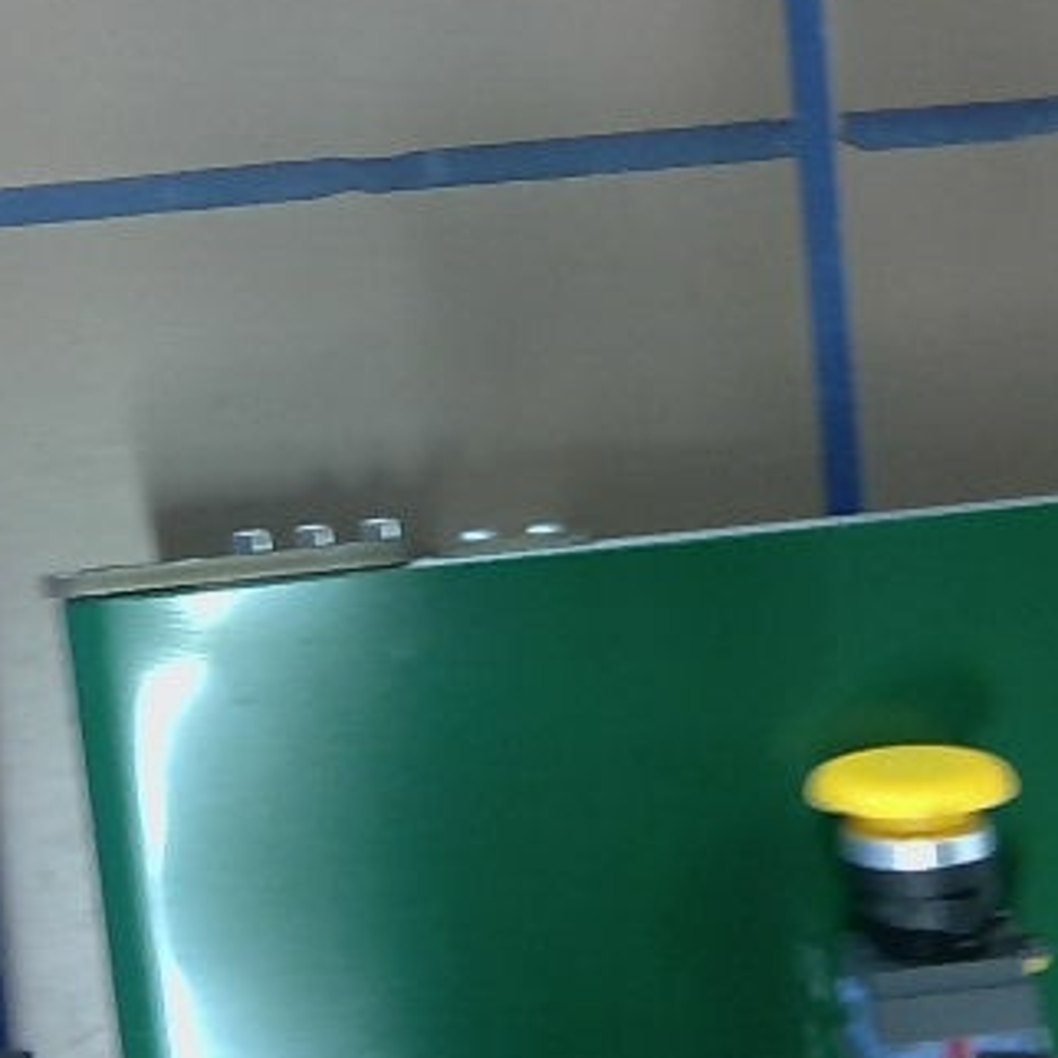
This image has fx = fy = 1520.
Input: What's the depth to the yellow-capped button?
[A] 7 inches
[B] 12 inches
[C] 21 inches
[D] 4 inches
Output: B
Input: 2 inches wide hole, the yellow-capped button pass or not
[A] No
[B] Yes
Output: B
